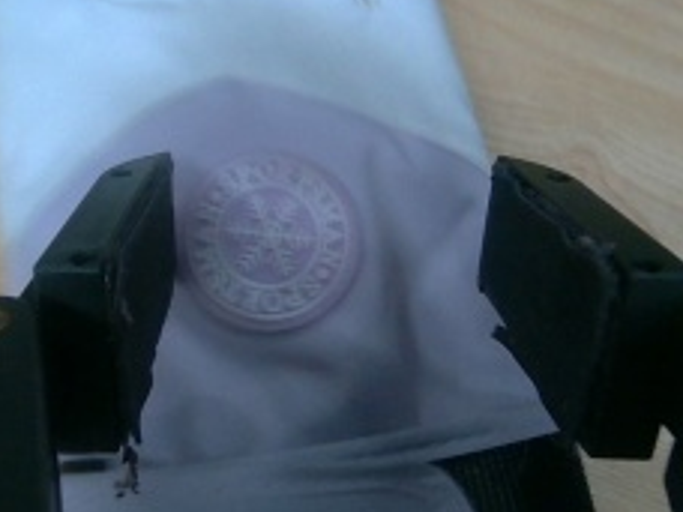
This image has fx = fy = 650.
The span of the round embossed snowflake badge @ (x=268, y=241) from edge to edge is 1.0 inches.
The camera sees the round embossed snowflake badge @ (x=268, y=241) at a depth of 3.7 inches.
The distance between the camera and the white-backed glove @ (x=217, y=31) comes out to 5.1 inches.
